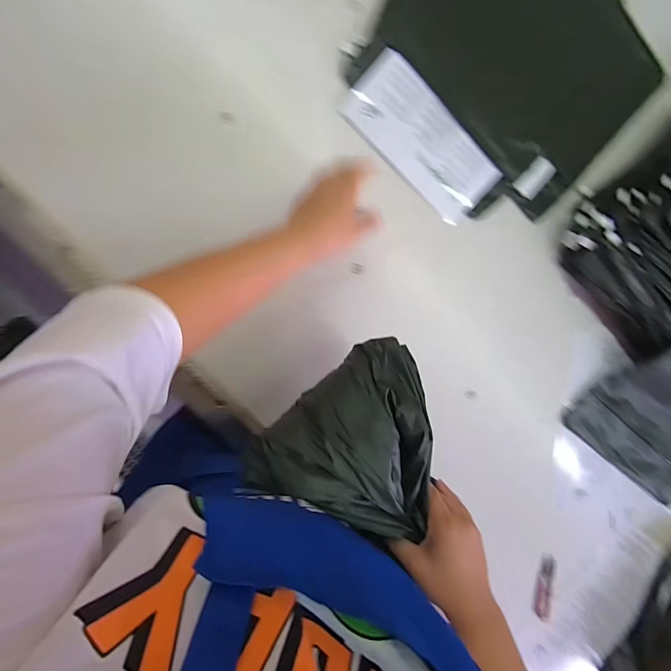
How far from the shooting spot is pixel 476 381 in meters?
0.591

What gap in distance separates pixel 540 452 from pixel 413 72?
0.589 m

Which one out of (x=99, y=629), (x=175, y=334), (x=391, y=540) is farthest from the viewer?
(x=391, y=540)

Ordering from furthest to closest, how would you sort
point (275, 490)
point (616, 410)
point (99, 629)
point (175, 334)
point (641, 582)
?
1. point (641, 582)
2. point (616, 410)
3. point (275, 490)
4. point (175, 334)
5. point (99, 629)

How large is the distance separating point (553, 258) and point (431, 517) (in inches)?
16.04

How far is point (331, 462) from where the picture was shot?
1.140ft

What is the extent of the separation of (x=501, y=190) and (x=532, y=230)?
7.3 cm

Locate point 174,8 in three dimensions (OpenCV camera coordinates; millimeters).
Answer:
(-203, -412, 465)

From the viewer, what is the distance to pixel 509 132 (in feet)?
1.648

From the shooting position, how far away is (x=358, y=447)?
35.7 centimetres

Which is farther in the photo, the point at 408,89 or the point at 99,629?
the point at 408,89

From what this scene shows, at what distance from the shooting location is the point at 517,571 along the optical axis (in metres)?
0.610

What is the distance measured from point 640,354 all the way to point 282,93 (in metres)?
0.652

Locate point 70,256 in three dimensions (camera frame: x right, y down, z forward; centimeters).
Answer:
(-30.9, -9.2, 43.1)

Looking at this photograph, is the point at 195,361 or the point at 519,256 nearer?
the point at 195,361

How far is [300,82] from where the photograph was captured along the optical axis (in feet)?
1.651

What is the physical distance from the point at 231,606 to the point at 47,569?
8.5 centimetres

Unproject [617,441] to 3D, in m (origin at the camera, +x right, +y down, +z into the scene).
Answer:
(0.467, 0.175, 0.610)

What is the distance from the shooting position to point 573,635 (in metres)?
0.631

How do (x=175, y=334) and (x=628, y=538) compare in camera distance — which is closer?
(x=175, y=334)

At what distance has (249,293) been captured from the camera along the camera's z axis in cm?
38.2

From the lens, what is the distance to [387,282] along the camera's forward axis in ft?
1.711
